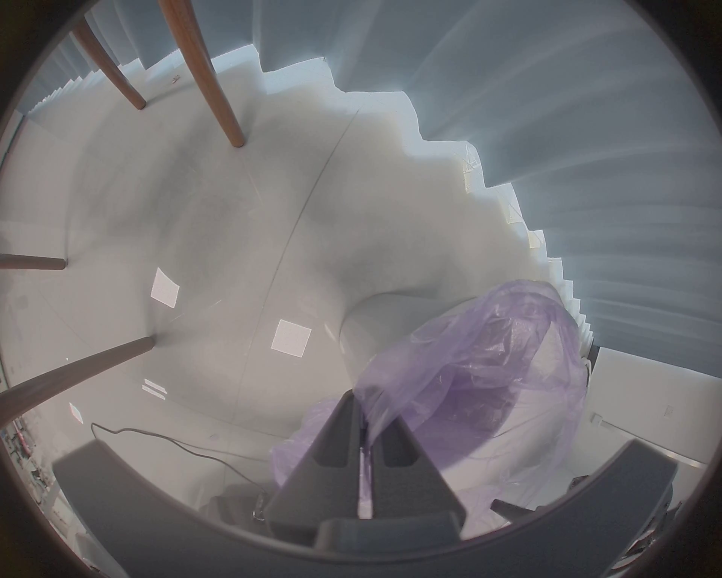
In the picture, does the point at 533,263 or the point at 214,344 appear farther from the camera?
the point at 533,263

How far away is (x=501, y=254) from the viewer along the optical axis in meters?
0.497

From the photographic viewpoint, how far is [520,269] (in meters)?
0.532

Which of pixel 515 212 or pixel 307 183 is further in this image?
pixel 515 212

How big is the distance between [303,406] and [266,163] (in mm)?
481

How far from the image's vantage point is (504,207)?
48.2 cm

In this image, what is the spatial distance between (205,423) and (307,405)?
0.798 ft

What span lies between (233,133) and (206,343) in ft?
1.225

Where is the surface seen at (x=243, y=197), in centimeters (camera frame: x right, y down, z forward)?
(-20.6, -16.1, 29.0)

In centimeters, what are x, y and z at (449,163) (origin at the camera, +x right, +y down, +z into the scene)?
(22.3, -31.5, 41.1)

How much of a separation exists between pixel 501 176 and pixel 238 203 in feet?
1.787

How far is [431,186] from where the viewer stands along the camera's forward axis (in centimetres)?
40.2

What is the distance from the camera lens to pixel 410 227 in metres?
0.394

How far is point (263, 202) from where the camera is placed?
302 mm

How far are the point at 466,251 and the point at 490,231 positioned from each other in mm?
125

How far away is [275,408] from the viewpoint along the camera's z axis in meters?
0.343

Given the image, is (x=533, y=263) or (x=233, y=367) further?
(x=533, y=263)

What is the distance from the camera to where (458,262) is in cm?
44.4

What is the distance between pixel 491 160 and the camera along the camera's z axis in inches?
13.31

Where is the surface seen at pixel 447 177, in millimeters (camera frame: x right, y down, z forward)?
(212, -275, 414)

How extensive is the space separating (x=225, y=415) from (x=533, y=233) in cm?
101.1
